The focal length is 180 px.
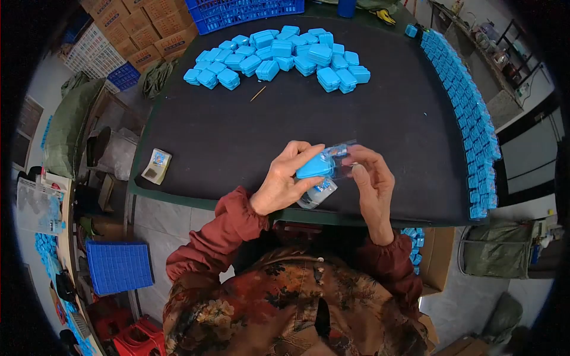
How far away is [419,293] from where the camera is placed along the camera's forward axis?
0.236m

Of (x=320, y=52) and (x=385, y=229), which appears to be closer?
(x=385, y=229)

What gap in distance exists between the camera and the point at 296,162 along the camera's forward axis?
0.262 metres

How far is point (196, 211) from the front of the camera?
3.727 ft

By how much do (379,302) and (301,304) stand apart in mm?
129

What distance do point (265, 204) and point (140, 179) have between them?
0.391 m

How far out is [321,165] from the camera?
0.905 feet

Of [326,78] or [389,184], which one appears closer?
[389,184]

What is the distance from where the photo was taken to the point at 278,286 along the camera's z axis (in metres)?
0.238

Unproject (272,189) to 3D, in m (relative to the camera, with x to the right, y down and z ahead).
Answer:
(-0.027, 0.009, 0.266)

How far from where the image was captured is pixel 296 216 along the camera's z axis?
1.239 feet

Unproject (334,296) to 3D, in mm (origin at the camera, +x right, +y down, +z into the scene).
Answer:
(66, 175, 236)

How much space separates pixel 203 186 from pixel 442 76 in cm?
88.3

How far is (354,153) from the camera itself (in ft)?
0.829

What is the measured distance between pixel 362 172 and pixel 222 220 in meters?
0.235

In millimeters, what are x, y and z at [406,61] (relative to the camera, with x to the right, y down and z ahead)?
(423, -448, 456)

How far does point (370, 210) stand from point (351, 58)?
43.2 centimetres

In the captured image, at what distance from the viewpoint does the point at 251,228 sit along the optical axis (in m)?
0.272

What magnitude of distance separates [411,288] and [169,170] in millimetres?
605

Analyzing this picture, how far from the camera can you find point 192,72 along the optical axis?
1.372 ft
